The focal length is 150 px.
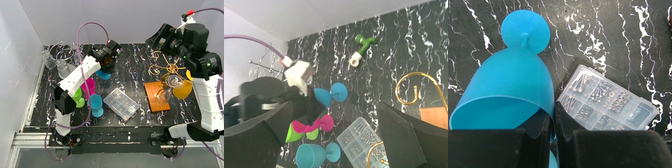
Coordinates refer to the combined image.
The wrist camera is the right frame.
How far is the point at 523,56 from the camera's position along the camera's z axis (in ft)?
0.42

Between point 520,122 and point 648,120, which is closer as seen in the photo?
point 520,122

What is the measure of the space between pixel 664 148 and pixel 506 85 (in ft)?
0.28

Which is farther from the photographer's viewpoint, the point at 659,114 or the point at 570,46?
the point at 659,114

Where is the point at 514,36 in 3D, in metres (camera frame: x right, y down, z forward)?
(-0.068, -0.071, 0.226)

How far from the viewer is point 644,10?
30.0 centimetres

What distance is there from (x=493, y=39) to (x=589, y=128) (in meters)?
0.29

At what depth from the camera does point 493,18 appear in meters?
0.30

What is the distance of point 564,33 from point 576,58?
56 mm

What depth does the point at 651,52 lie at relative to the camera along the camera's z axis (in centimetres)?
32.9

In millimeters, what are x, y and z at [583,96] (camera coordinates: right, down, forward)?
(50, 28, 319)

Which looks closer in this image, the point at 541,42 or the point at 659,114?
the point at 541,42

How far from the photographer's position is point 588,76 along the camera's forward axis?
0.990ft

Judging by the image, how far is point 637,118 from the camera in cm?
33.6

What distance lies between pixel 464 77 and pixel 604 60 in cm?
31.8

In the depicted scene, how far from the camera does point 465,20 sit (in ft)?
0.98

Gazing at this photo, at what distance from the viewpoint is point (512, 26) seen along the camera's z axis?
21.7 cm
